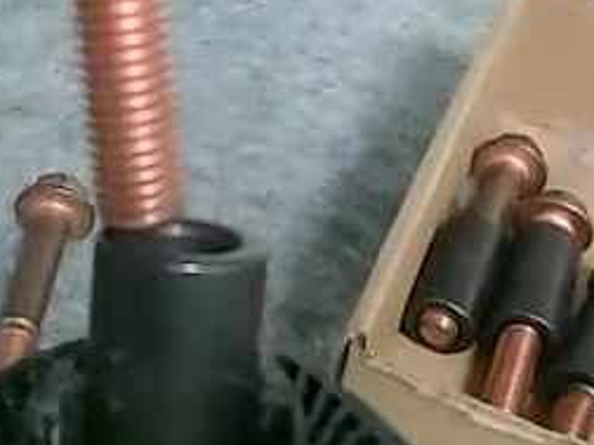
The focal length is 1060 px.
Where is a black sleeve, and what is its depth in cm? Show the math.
Location: (173, 311)
Edge pixels: (85, 383), (261, 415)
Span in pixels = √((261 − 85)² + (415 − 383)²) = 179 px
Real span ≈ 2.0 cm
Depth = focal length × real span ÷ span in pixels = 1060 × 2.0 ÷ 179 = 11.8 cm
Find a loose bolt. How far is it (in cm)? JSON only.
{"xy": [29, 274], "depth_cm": 25.1}
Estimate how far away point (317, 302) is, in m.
0.271
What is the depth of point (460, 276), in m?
0.246
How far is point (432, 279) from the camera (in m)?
0.248
